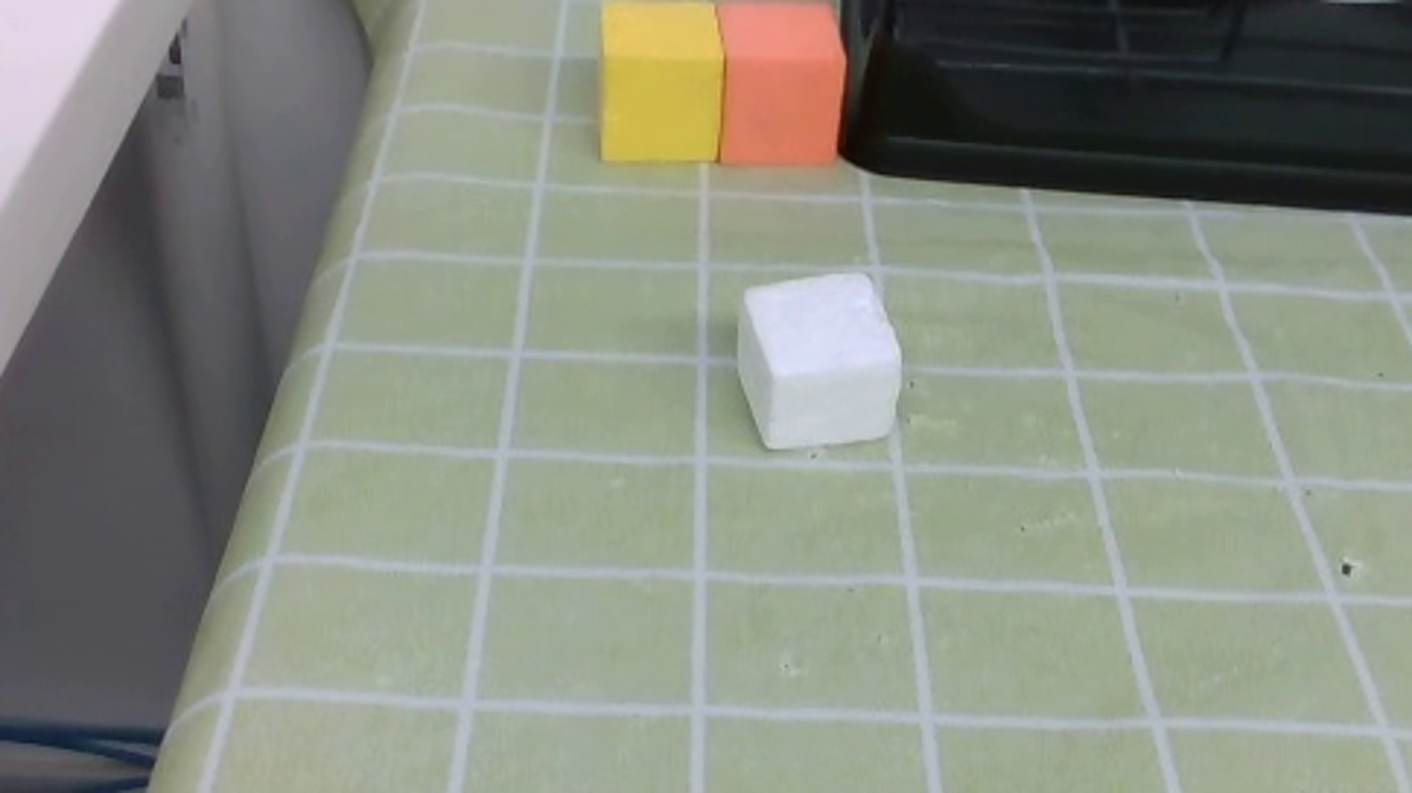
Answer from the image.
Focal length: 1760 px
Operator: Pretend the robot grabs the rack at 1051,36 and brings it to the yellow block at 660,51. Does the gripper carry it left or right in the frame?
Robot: left
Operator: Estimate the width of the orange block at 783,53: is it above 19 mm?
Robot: yes
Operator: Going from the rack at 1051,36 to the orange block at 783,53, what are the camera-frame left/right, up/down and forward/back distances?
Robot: left by 89 mm, down by 16 mm, back by 45 mm
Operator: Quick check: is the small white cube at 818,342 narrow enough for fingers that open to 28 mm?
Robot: no
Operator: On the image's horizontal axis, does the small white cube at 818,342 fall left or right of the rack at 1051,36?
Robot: left
